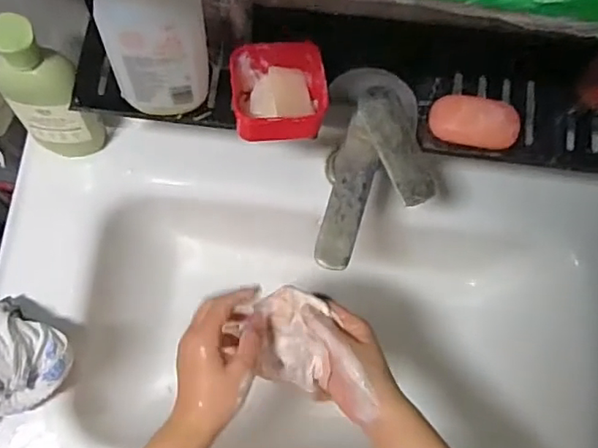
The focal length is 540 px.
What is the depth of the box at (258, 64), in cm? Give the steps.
Opposite edges: (278, 42), (278, 140)
True size ≈ 9.5 cm
Apparent size = 140 - 42 = 98 px
Distance = focal length · true size / apparent size = 540 · 9.5 / 98 = 52.3 cm
